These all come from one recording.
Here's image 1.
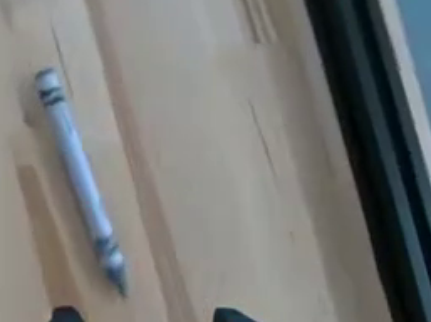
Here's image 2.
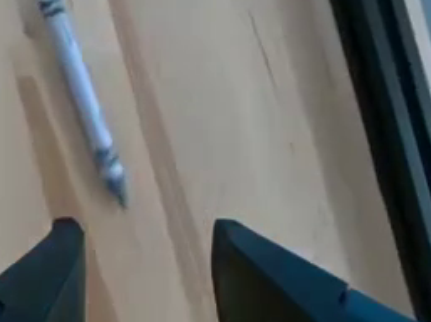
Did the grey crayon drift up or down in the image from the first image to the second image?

up

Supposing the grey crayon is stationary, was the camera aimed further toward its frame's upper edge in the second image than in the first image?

no

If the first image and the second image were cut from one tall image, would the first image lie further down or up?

up

